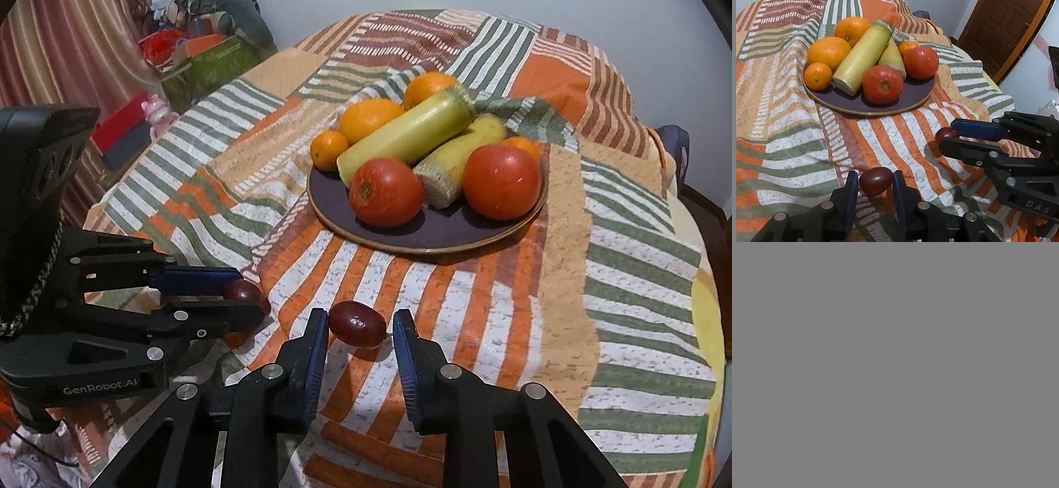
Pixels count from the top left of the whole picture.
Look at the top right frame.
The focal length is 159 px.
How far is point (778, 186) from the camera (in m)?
0.114
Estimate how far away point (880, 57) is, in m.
0.198
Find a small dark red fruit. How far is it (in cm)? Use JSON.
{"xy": [875, 181], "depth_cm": 11.6}
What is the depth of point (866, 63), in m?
0.177
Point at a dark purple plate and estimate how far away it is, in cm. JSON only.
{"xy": [848, 103], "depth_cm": 17.3}
